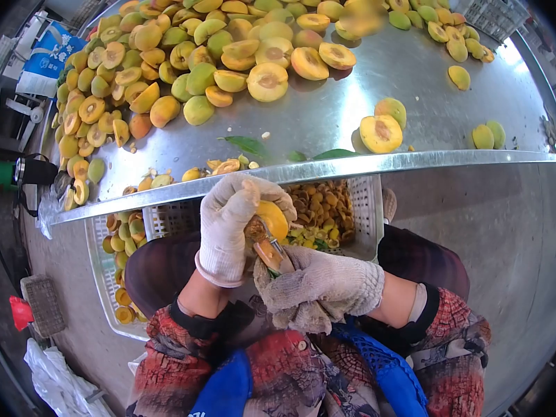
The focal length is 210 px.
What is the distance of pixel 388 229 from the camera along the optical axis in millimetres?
490

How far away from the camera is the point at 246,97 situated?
1.109 feet

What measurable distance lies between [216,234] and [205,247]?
25 millimetres

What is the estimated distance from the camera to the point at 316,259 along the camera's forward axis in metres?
0.202

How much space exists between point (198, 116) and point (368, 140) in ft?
0.918

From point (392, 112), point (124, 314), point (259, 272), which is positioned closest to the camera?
point (259, 272)

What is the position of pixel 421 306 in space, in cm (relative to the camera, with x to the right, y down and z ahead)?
(16.6, 11.2, 18.4)

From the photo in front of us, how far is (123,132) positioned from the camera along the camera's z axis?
334 millimetres

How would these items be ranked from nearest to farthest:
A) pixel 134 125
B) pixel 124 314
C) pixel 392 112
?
pixel 392 112
pixel 134 125
pixel 124 314

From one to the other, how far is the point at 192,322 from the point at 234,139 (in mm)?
279

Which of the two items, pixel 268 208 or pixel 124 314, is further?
pixel 124 314

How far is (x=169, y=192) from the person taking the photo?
0.955 feet

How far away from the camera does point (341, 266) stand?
0.636 feet

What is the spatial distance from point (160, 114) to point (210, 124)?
0.102m

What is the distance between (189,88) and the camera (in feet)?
0.997

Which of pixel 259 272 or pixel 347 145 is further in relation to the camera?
pixel 347 145

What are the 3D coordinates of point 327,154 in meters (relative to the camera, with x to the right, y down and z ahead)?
(0.076, -0.081, 0.310)

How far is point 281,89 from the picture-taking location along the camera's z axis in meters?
0.303

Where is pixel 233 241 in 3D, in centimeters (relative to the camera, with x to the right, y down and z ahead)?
(-4.0, 3.0, 18.8)

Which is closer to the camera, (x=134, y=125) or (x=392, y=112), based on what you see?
(x=392, y=112)

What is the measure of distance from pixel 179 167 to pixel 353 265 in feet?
1.040

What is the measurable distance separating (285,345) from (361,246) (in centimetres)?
38.4

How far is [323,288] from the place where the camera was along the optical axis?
7.00 inches
